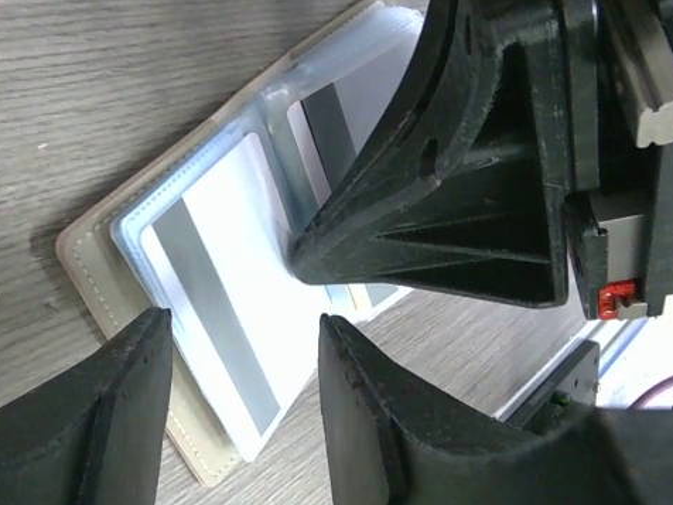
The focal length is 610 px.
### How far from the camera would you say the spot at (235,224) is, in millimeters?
approximately 175 millimeters

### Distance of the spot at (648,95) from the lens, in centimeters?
approximately 9 centimeters

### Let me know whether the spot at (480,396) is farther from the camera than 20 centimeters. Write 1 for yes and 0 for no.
1

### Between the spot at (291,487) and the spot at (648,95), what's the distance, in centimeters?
approximately 19 centimeters

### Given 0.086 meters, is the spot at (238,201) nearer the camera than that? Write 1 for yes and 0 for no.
0

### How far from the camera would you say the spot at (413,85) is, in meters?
approximately 0.15 meters

